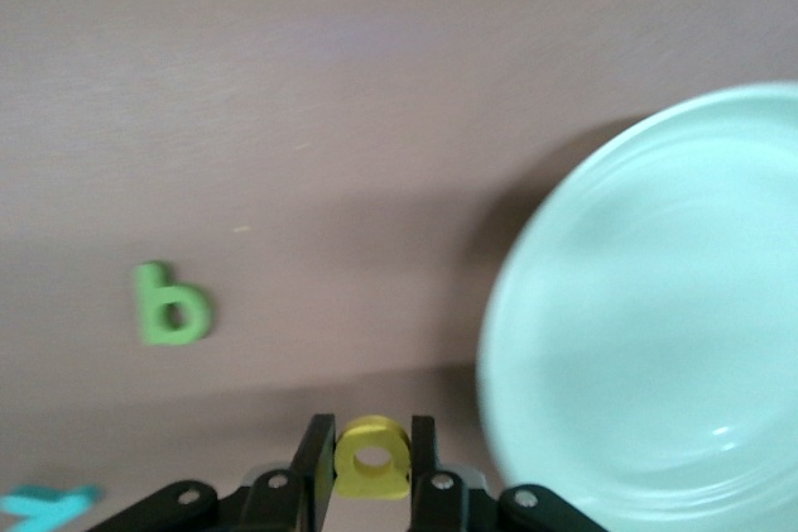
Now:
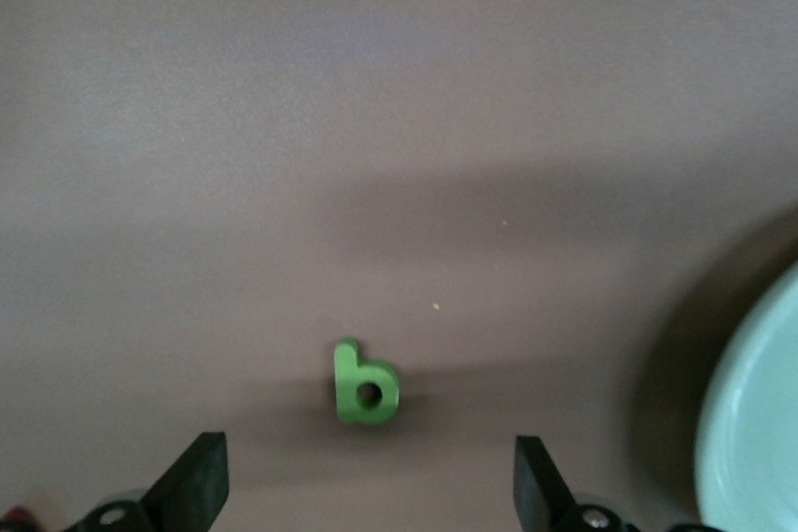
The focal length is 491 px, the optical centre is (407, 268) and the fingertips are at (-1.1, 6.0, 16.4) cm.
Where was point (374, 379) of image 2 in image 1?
[178, 300]
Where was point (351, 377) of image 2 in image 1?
[153, 298]
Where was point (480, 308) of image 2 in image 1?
[288, 231]
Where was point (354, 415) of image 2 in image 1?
[157, 335]
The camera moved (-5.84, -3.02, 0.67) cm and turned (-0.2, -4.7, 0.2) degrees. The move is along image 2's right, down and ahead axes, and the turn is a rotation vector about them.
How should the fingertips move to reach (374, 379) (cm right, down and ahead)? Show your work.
Same point in image 1: (178, 300)
Lens distortion: small
Without the rotation = (178, 300) rotated by (0.2, 4.7, -0.2) degrees = (225, 298)
Shift in x = 225 - 374 = -149 px
Pixels from centre = 225 - 407 = -182 px
Depth = (focal length * move right - pixels from centre * move ahead) / shift = (491 * (-5.84) - (-182) * 0.67) / (-149) = (-2867.44 - (-121.94)) / (-149) = -2745.5 / (-149) = 18.4 cm
Right of the camera = (x - centre x) * depth / focal length = (374 - 407) * 18.4 / 491 = -1.2 cm
Down from the camera = (y - centre y) * depth / focal length = (379 - 268) * 18.4 / 491 = 4.2 cm
Offset = (right, down, depth) - fingertips = (-1.2, 4.2, 18.4) - (-1.1, 6.0, 16.4) = (-0.1, -1.8, 2.0) cm
Between the fingers? no
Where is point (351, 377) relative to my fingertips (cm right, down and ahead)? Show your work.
Same point in image 1: (153, 298)
Lens distortion: small
Without the rotation = (153, 298) rotated by (0.2, 4.7, -0.2) degrees = (202, 296)
Shift in x = 202 - 351 = -149 px
Pixels from centre = 202 - 407 = -205 px
Depth = (focal length * move right - pixels from centre * move ahead) / shift = (491 * (-5.84) - (-205) * 0.67) / (-149) = (-2867.44 - (-137.35)) / (-149) = -2730.09 / (-149) = 18.3 cm
Right of the camera = (x - centre x) * depth / focal length = (351 - 407) * 18.3 / 491 = -2.1 cm
Down from the camera = (y - centre y) * depth / focal length = (377 - 268) * 18.3 / 491 = 4.1 cm
Offset = (right, down, depth) - fingertips = (-2.1, 4.1, 18.3) - (-1.1, 6.0, 16.4) = (-1.0, -1.9, 1.9) cm
Between the fingers? no
